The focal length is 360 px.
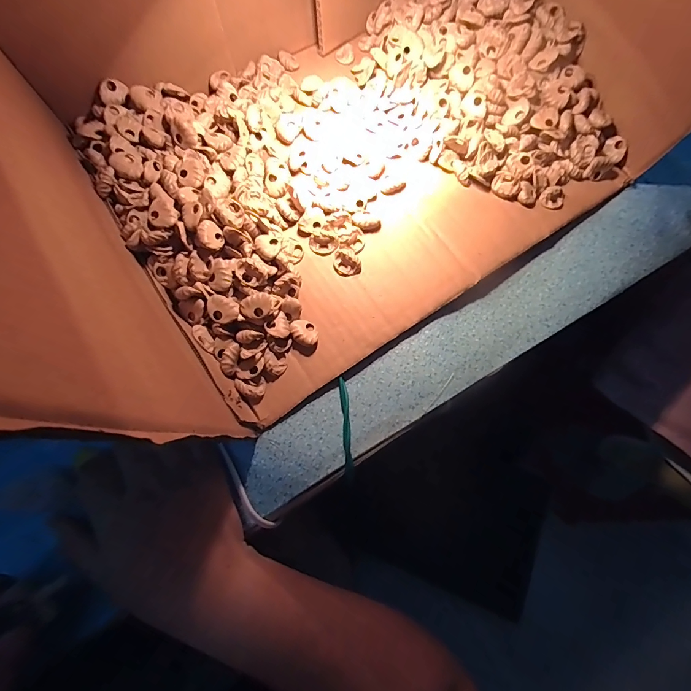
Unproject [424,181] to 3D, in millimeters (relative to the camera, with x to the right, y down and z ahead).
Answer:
(71, -147, 326)

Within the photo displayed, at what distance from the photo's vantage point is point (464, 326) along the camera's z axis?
0.995ft

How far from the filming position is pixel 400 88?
33.9 cm

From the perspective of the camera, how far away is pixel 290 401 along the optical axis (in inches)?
10.99

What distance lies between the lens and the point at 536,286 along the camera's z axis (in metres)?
0.317

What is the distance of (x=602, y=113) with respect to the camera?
1.071ft

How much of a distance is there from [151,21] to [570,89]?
1.137 feet

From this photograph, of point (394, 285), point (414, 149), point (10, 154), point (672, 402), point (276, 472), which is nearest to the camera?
point (10, 154)

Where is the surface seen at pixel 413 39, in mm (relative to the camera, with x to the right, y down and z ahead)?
(62, -279, 331)

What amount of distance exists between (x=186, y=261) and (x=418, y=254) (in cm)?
18.4

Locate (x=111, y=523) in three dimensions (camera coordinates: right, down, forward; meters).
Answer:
(-0.139, 0.106, 0.216)

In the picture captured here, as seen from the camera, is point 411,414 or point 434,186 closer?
point 411,414

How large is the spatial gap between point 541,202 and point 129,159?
350 mm

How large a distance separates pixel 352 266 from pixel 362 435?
136mm

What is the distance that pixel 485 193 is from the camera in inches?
12.73

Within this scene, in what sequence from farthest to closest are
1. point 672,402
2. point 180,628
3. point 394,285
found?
point 672,402 > point 394,285 > point 180,628

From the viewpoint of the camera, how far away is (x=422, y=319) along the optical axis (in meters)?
0.295

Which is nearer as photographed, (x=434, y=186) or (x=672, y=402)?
(x=434, y=186)

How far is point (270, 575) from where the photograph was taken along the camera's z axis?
0.802 feet

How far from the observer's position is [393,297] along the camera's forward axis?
29.6cm

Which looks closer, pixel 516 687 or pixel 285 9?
pixel 285 9

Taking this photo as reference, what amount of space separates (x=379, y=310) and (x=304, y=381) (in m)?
0.082

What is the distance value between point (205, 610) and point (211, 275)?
21.6 centimetres
